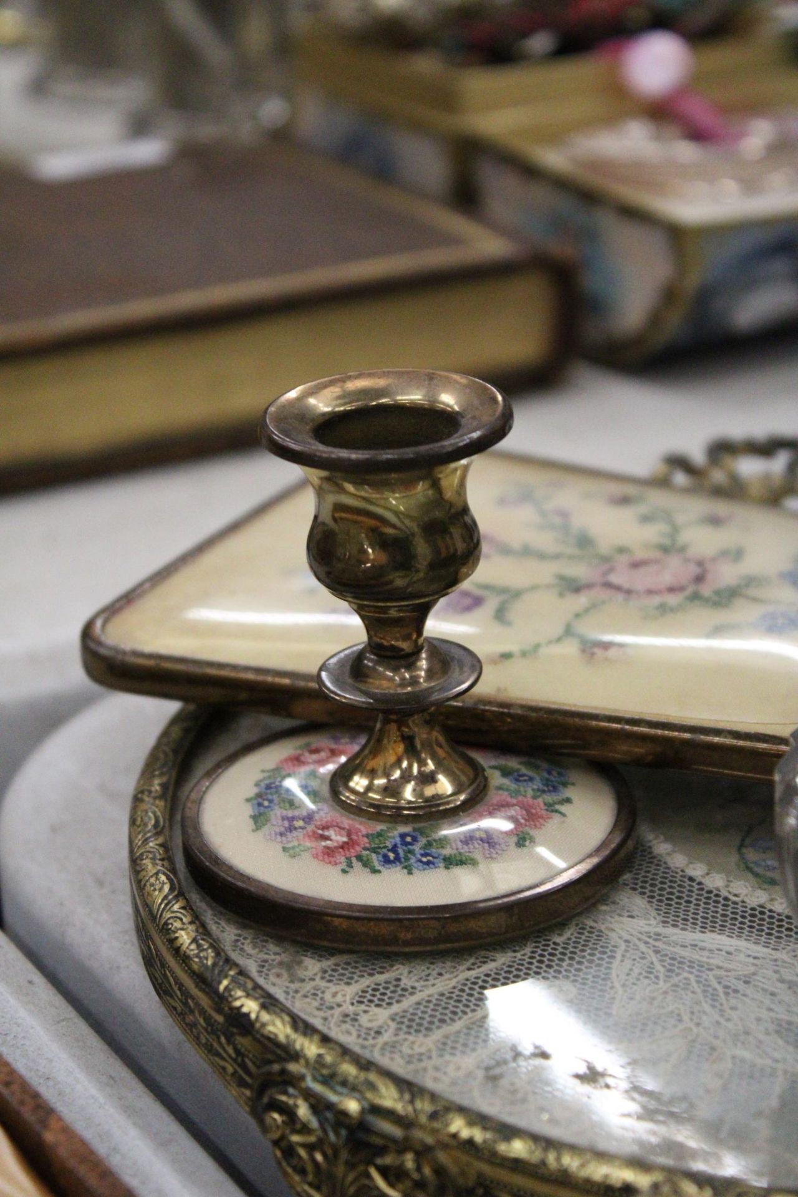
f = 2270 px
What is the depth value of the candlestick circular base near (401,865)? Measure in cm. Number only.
37.6
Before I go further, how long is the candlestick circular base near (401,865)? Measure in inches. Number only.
2.9
